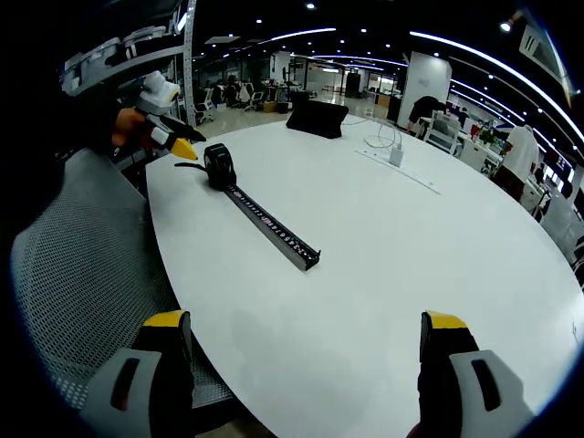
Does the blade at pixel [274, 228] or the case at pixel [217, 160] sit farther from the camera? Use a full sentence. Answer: Comparing the blade at pixel [274, 228] with the case at pixel [217, 160], the object at greater depth is the case.
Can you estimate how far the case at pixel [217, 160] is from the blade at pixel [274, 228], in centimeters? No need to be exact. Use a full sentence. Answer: A string stretched from the blade at pixel [274, 228] to the case at pixel [217, 160] would measure 18 cm.
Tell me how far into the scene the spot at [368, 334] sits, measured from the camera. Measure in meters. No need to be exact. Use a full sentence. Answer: The distance from the camera to the spot at [368, 334] is 0.18 m.
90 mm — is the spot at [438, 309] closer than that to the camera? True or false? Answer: False
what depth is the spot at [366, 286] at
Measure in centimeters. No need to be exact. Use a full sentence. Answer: The estimated depth of the spot at [366, 286] from the camera is 23 cm.
